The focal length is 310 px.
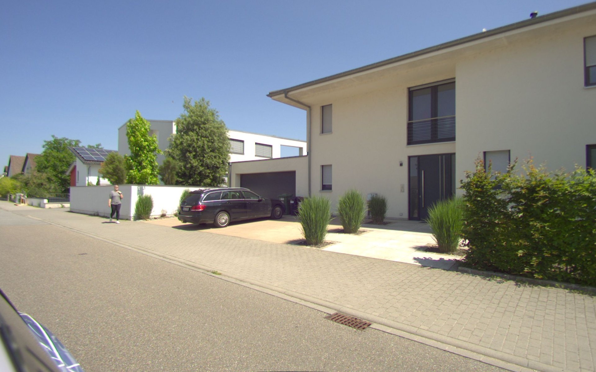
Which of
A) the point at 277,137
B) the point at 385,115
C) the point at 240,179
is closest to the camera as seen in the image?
the point at 385,115

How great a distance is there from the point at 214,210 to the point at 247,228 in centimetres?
141

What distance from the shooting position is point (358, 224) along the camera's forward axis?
9.81 m

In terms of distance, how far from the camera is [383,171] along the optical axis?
12.9 m

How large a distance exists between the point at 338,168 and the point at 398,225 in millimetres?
4421

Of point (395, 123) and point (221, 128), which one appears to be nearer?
point (395, 123)

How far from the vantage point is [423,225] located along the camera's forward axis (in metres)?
10.7

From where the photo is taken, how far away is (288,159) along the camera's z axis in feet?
54.0

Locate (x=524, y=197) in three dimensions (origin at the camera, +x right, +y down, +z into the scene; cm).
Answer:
(407, 21, 545)

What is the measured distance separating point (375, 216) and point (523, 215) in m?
6.17

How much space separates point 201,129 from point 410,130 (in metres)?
12.3

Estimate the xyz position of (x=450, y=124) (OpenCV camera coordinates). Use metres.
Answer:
(5.88, -2.21, 11.57)

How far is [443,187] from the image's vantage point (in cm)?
1157

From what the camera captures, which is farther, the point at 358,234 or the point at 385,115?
the point at 385,115

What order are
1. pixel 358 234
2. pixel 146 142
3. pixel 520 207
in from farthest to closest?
pixel 146 142 > pixel 358 234 > pixel 520 207

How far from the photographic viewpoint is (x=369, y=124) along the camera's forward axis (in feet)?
43.9

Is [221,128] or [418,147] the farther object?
[221,128]

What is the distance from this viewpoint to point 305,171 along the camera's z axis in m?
15.7

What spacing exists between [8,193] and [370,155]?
53.7 metres

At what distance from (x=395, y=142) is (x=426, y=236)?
4.94 meters

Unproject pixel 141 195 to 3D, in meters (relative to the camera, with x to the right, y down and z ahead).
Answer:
(-7.65, 0.52, 15.62)

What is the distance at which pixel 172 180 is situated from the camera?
681 inches

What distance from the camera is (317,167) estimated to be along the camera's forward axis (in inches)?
597
